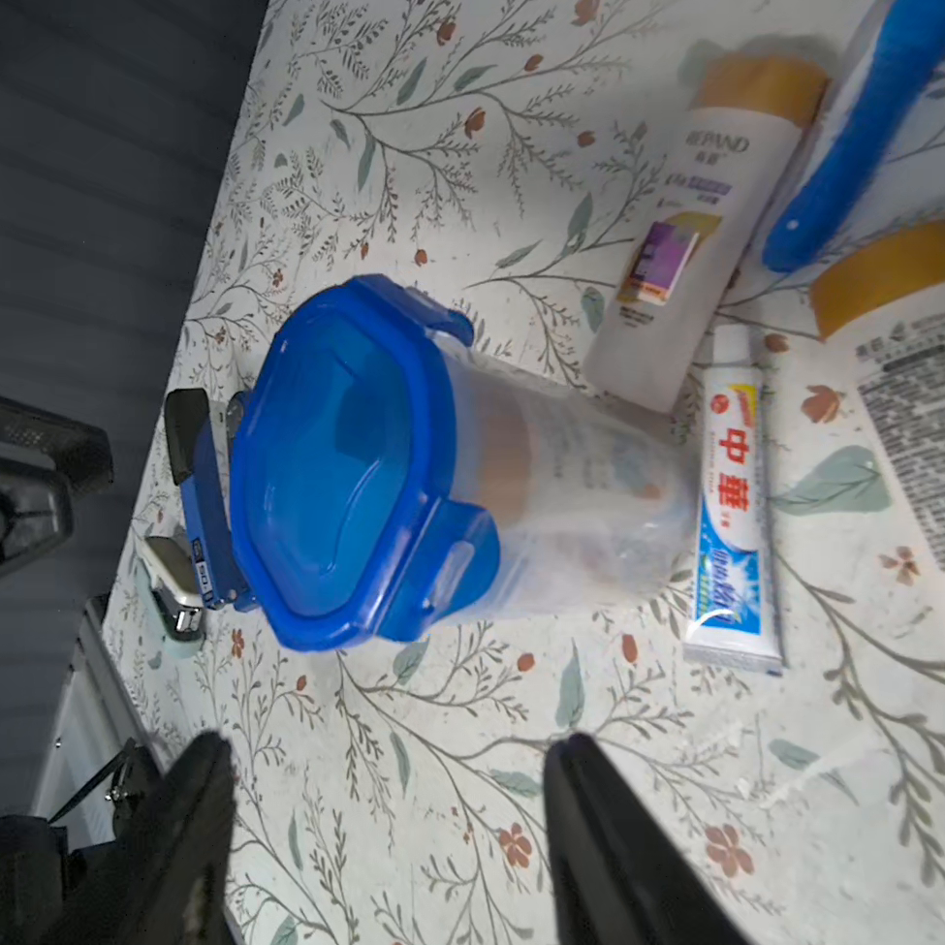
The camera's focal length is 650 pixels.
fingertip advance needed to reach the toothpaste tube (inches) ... 5
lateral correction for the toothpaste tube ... right
